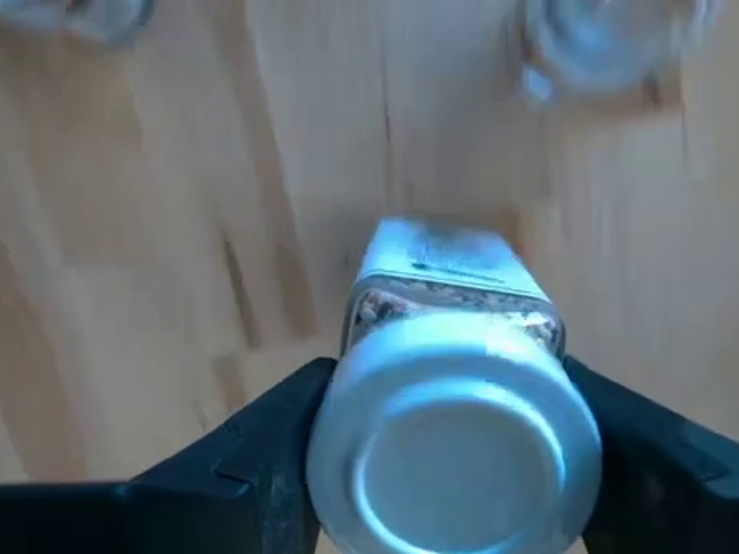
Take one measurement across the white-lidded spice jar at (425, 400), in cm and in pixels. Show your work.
Real span ≈ 4.0 cm
Edges: (330, 386), (598, 428)
Span in the image = √((598 - 330)² + (428 - 386)²) = 271 px
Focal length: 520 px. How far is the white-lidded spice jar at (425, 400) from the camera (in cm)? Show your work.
Distance = focal length · real span / span in the image = 520 · 4.0 / 271 = 7.7 cm
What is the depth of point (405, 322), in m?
0.08
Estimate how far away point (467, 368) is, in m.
0.07
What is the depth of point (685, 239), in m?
0.17
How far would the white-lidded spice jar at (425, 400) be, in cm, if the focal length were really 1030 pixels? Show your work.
Distance = focal length · real span / span in the image = 1030 · 4.0 / 271 = 15.2 cm
